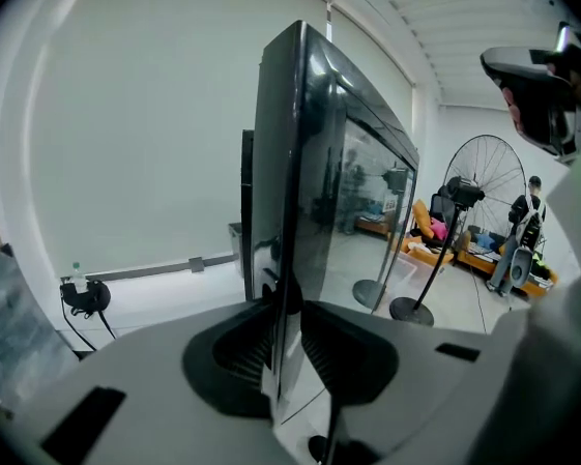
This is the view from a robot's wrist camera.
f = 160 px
what depth is the surface at <415, 274> at -> The depth is 1.32 meters.
In this picture, how far from the camera is the surface at <428, 221>? -> Approximately 1.63 meters.
What distance separates the surface at <398, 116> from the camera? -> Somewhere near 1.32 meters.
The surface at <271, 298> from the surface at <398, 116>, distance? -> Straight line: 2.22 meters.
Tell which is farther away: the surface at <224, 161> or the surface at <271, 298>. -> I'd go with the surface at <224, 161>.
Distance of the surface at <407, 103> from the lens? -> The depth is 1.36 meters.
Kindly provide the distance between the surface at <407, 103> and the surface at <428, 221>. -> It comes to 1.57 meters.
Along the viewing direction, how far away is the surface at <239, 282>? -> I'd say 0.82 meters.
